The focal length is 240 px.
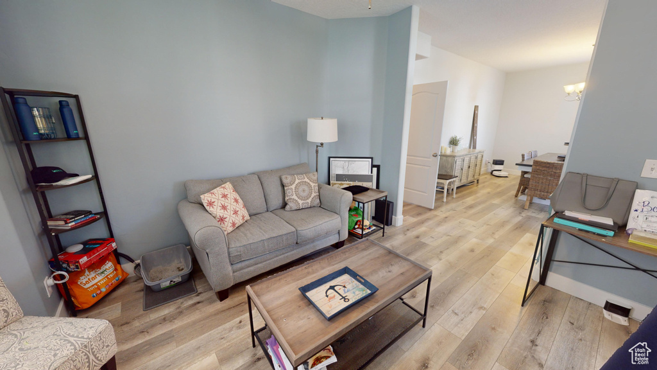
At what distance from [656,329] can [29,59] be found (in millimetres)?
3300

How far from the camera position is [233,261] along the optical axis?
1.94 meters

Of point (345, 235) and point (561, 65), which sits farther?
point (561, 65)

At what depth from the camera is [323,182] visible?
3449mm

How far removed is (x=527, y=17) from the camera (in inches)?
116

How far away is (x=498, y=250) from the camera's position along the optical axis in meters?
2.77

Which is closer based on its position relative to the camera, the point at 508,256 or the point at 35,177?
the point at 35,177

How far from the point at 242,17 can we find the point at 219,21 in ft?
0.79

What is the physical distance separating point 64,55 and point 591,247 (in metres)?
4.30

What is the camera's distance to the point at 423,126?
3855 mm

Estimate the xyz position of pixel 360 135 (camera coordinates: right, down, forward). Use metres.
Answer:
(0.46, -0.69, 3.40)

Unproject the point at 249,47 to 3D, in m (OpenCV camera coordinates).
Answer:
(-0.84, -1.46, 2.56)

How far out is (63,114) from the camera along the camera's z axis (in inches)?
68.4

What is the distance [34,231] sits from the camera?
5.40 feet

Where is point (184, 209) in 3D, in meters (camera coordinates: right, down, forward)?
(-1.28, 0.21, 2.14)

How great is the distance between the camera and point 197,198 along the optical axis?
7.37ft

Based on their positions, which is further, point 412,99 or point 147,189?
point 412,99

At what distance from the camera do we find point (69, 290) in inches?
70.4

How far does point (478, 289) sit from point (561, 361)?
676 millimetres

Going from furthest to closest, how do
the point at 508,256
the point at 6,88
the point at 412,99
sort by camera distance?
the point at 412,99 > the point at 508,256 > the point at 6,88

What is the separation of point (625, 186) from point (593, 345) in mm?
1098

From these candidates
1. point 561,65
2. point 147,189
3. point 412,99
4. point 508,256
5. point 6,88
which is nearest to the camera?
point 6,88

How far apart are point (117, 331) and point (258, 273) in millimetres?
1000
